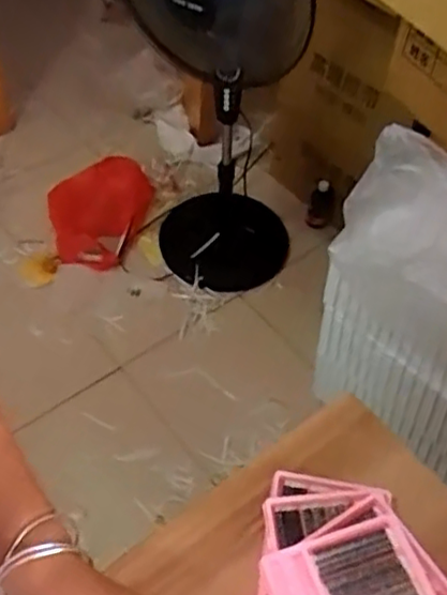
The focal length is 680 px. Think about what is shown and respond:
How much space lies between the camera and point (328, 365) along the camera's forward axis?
141.1cm

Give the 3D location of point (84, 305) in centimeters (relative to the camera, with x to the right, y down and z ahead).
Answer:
(-39.7, 2.3, 193.4)

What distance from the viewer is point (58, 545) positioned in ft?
1.242

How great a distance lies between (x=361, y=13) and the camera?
1.520 meters

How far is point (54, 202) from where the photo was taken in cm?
204.0

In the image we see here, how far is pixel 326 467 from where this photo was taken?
861mm

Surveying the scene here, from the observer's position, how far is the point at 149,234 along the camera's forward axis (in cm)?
202.6

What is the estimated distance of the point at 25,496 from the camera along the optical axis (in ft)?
1.310

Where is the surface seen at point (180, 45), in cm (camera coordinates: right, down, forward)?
(-7.8, -45.9, 124.2)

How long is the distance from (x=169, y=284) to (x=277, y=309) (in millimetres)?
314

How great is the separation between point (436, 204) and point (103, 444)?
1.040 meters

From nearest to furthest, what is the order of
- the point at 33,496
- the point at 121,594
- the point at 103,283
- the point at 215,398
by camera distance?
the point at 121,594 → the point at 33,496 → the point at 215,398 → the point at 103,283

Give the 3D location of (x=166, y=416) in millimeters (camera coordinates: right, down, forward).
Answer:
(-143, 300, 1704)

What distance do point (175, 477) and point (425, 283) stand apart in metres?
0.849

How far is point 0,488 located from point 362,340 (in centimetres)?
97.4

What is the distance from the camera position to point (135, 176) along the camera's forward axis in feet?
6.639

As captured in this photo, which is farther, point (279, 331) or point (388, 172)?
point (279, 331)

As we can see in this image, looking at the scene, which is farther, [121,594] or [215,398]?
[215,398]

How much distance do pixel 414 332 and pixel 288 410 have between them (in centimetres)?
62.0

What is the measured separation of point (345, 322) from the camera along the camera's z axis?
128.8 cm

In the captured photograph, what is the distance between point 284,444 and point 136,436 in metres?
0.869

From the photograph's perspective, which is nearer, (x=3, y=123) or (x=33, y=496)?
(x=33, y=496)

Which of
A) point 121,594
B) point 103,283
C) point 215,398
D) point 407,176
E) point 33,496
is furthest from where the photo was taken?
point 103,283
